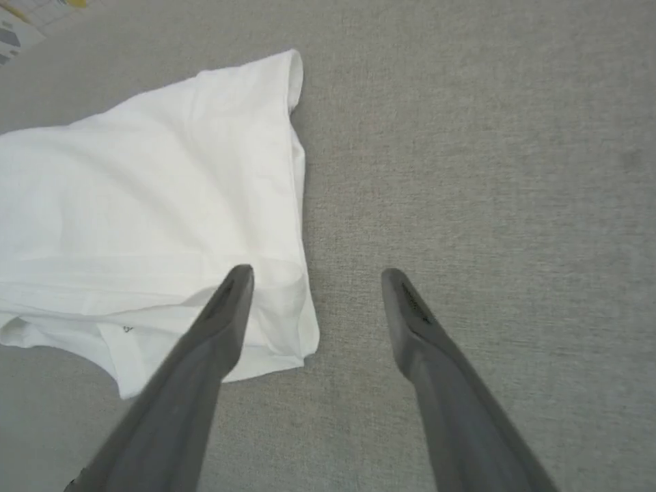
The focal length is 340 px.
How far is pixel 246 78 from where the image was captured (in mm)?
201

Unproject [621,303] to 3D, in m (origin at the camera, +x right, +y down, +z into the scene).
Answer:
(0.112, 0.022, 0.133)

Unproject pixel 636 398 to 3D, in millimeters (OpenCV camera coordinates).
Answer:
(113, 56, 125)

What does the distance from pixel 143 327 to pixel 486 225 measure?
0.201m

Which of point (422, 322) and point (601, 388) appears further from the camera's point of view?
point (601, 388)

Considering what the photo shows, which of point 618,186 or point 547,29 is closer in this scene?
point 618,186

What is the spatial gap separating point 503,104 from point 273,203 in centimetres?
12.1

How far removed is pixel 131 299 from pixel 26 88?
34.3 centimetres

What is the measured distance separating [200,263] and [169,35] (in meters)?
0.208

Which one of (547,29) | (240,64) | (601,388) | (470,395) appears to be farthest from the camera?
(240,64)

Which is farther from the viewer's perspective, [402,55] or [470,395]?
[402,55]

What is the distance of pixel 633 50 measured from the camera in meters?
0.152

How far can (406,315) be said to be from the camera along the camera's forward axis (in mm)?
91

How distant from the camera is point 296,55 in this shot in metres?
0.195

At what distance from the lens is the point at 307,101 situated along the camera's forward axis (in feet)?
0.656

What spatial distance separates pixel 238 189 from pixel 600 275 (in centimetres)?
17.1

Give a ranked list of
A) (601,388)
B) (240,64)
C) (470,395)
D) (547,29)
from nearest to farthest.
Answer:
(470,395) < (601,388) < (547,29) < (240,64)

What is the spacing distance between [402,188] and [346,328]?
7.4cm

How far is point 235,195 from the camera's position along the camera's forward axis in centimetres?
18.9

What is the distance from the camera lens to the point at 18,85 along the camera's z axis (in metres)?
0.363

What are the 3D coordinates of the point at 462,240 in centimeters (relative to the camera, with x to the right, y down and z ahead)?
(6.1, -0.2, 15.6)

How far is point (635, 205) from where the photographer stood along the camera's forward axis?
13.8 cm

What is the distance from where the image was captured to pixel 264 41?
0.224m
